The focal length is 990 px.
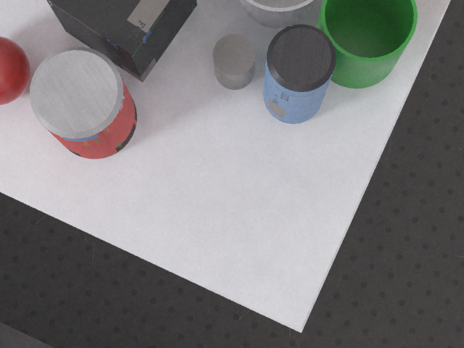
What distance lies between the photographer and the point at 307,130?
0.877 meters

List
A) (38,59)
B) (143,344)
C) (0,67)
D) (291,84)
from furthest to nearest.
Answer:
(143,344)
(38,59)
(0,67)
(291,84)

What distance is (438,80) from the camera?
1619 millimetres

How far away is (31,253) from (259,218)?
803 mm

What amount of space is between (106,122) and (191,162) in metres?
0.125

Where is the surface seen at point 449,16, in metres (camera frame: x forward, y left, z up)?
(1.634, -0.360, 0.261)

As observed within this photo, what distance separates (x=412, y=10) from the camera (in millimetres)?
796

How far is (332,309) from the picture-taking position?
1567 millimetres

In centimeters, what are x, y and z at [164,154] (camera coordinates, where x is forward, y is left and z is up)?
(87.5, 5.9, 1.8)

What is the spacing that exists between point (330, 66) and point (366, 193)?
864 millimetres

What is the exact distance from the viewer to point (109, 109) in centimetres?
76.9

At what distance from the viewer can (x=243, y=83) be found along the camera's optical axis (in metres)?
0.864

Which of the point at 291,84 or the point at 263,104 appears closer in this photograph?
the point at 291,84

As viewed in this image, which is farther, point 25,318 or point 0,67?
point 25,318

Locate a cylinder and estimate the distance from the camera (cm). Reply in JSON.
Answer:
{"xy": [234, 61], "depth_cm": 83.2}

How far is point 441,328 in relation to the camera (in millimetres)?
1561

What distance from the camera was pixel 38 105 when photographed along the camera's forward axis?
2.526ft

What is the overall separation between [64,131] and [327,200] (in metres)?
0.243
